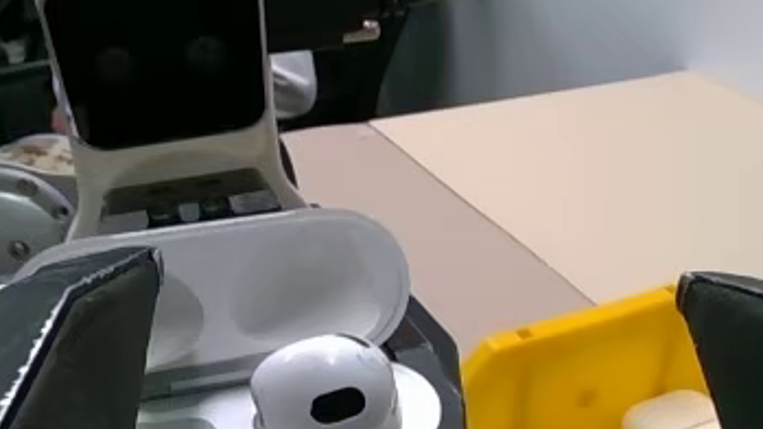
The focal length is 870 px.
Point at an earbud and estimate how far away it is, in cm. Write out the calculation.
Pixel: (326, 390)
Opposite edges: (256, 405), (394, 386)
Size in the image = √((394 − 256)² + (405 − 386)²) = 139 px
True size ≈ 1.9 cm
Distance from the camera = focal length × true size / size in the image = 870 × 1.9 / 139 = 11.9 cm
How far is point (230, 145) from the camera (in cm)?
17.9
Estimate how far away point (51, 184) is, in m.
0.25
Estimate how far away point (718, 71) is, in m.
0.85
